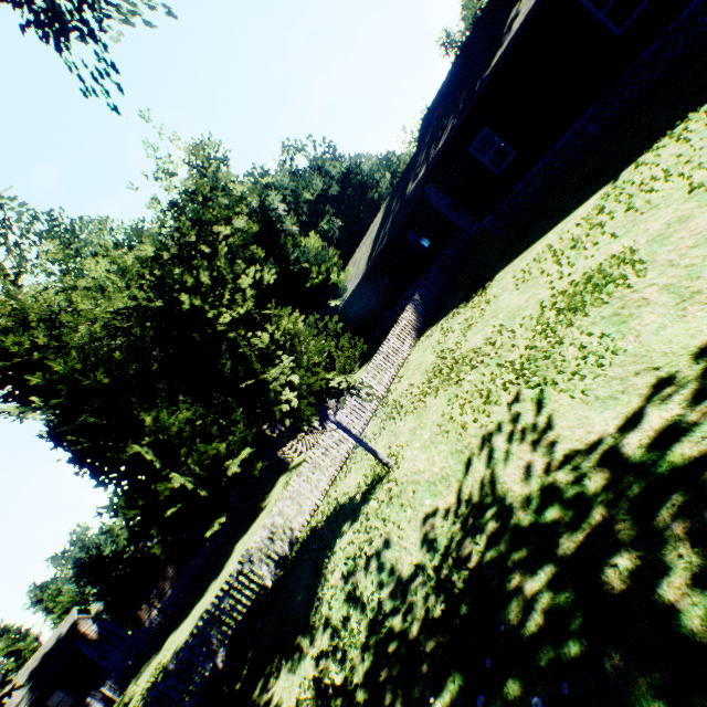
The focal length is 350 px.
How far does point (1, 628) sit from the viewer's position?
5300cm

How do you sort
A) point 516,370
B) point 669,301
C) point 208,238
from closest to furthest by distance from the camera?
point 669,301 < point 516,370 < point 208,238

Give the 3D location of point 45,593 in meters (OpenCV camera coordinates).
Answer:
(-35.95, 28.08, 41.31)

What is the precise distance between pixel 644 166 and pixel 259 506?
25391mm

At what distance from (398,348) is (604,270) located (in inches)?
398

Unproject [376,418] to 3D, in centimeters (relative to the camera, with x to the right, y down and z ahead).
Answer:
(87, 249, 1364)

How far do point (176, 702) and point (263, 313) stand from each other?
12966mm

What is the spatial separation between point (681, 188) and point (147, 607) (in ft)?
141

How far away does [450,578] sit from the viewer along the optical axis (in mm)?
4820

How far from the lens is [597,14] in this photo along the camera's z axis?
10.4 metres

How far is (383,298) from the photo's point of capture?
95.0 feet

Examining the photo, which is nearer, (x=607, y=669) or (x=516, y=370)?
(x=607, y=669)

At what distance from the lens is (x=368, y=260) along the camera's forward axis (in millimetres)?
26391

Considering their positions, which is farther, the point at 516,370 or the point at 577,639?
the point at 516,370

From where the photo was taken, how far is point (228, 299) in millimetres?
7699

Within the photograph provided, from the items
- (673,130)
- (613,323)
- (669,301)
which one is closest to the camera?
(669,301)

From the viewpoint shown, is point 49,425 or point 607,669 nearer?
point 607,669

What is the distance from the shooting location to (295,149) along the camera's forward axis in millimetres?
39469

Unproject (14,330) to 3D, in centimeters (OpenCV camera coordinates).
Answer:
(-2110, -141, 2203)

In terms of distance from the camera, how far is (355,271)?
30.2 meters

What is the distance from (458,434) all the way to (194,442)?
21225mm

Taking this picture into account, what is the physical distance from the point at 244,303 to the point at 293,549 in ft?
27.0

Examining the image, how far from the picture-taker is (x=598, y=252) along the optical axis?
278 inches
